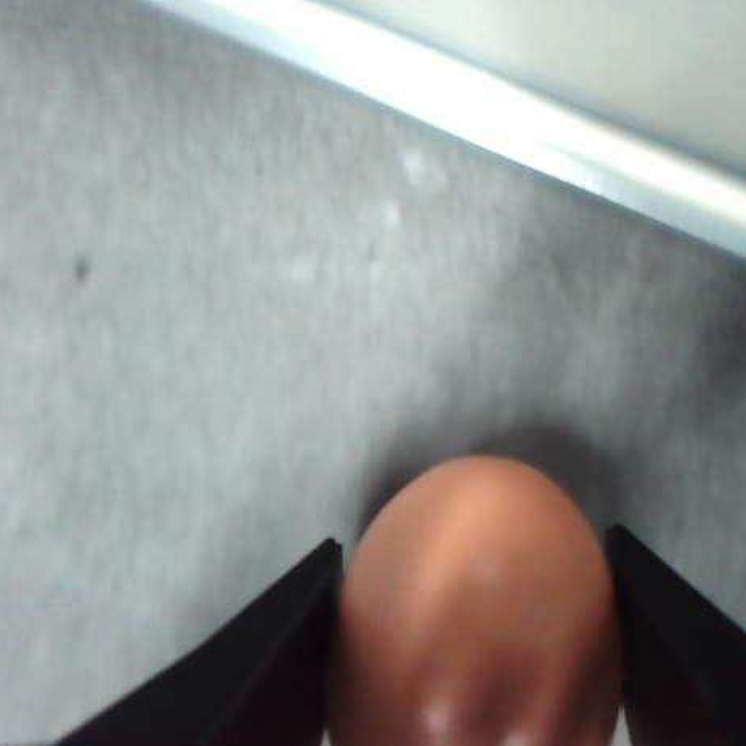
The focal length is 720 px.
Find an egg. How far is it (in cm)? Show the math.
Pixel: (477, 656)
Opposite edges: (339, 612), (615, 612)
Apparent size = 615 − 339 = 276 px
Real size ≈ 3.7 cm
Distance = focal length × real size / apparent size = 720 × 3.7 / 276 = 9.7 cm
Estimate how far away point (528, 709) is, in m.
0.087
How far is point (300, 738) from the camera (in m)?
0.095
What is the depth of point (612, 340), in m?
0.132
